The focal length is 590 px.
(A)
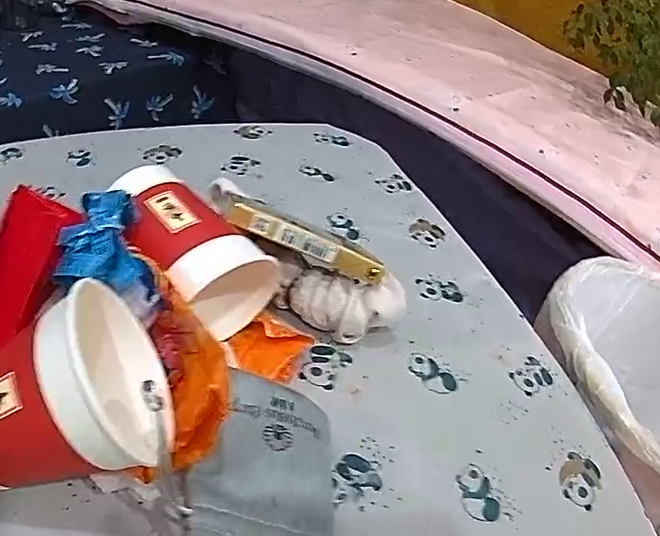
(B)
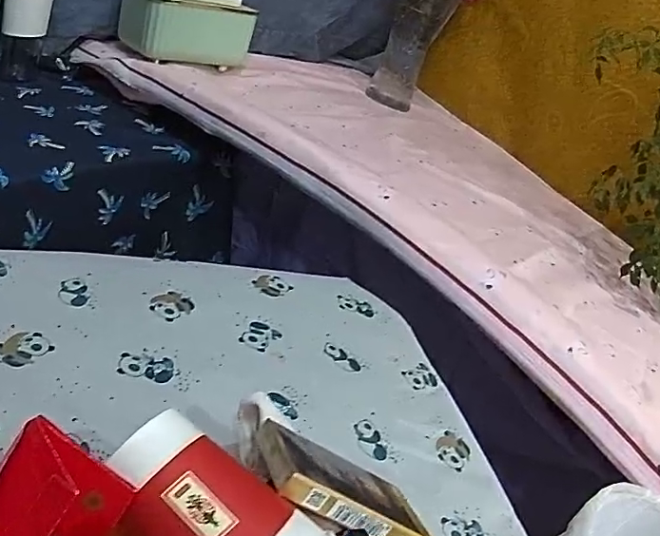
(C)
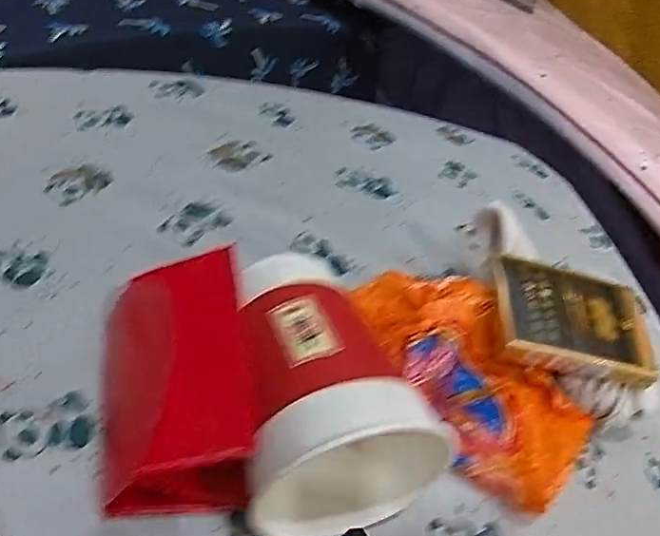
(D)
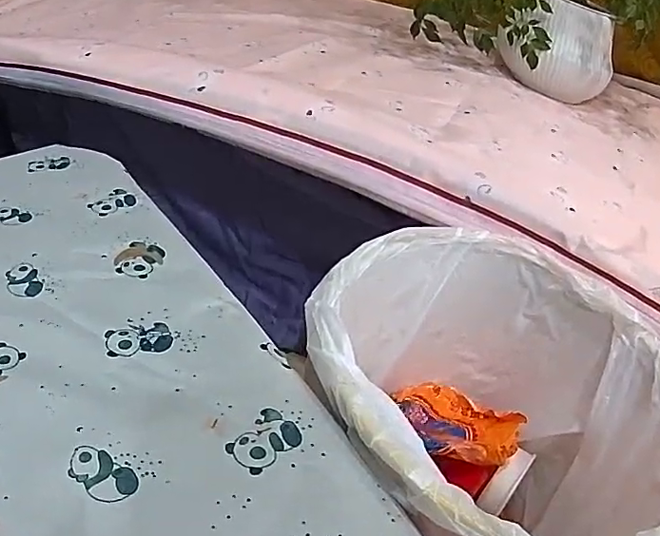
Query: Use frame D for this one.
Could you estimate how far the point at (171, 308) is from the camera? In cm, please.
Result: 31.4
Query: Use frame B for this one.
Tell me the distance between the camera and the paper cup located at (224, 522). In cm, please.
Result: 19.5
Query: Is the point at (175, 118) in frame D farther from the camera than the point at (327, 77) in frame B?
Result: no
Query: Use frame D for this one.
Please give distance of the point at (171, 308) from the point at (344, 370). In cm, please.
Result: 10.6
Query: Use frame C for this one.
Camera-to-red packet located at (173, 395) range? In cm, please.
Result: 17.3
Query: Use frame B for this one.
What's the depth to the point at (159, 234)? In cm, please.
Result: 79.9
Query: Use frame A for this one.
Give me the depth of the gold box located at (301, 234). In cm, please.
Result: 31.7
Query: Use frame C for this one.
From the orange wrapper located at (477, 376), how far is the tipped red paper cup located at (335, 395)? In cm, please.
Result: 12.1
